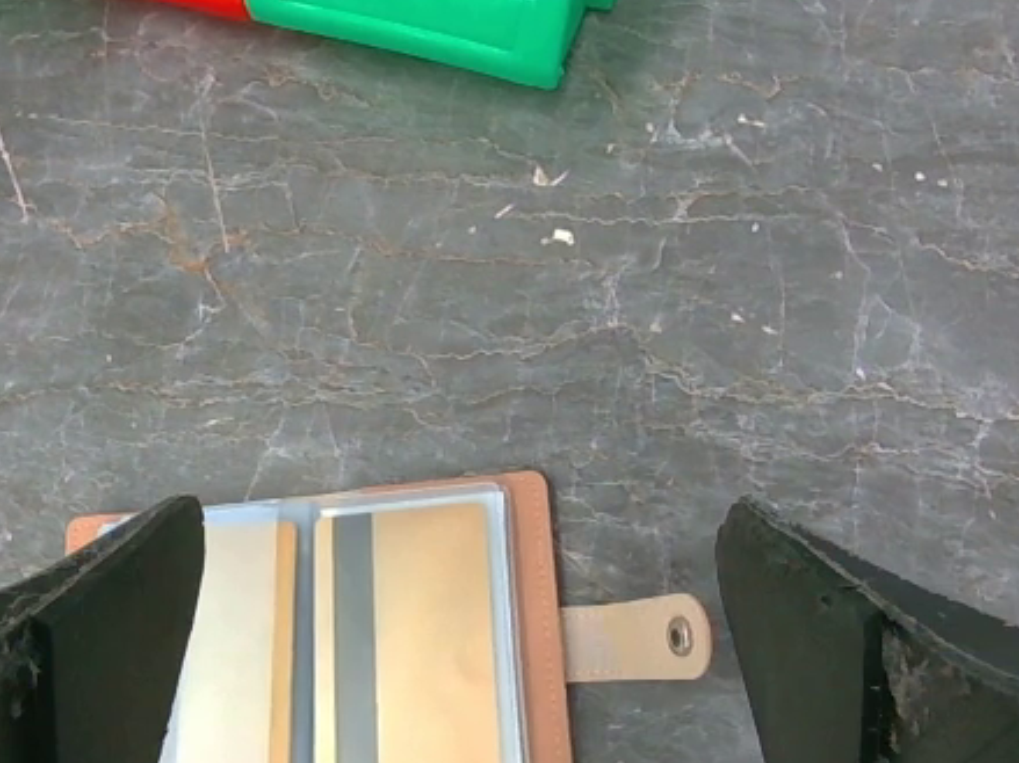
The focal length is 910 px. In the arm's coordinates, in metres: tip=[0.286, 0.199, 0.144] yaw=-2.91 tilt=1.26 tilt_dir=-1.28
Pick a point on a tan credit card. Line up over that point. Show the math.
Tan credit card: pixel (405, 585)
Going straight down, the gripper lands at: (535, 627)
Offset right in the image ≈ -0.038 m
Offset up in the image ≈ 0.013 m
Image right, in the arm's axes = (cos(yaw), sin(yaw)) = (cos(-2.91), sin(-2.91)) = (-0.973, -0.230)
Image up, in the arm's axes = (-sin(yaw), cos(yaw)) = (0.230, -0.973)
Move = offset right · image right + offset up · image up = -0.038 · (-0.973, -0.230) + 0.013 · (0.230, -0.973) = (0.040, -0.004) m
Goal = tip + move = (0.286, 0.199) + (0.040, -0.004) = (0.326, 0.195) m
Length of the move = √(0.040² + (-0.004)²) = 0.040 m
Lined up before the move (within 0.02 m)? 0.040 ≥ 0.02, so no
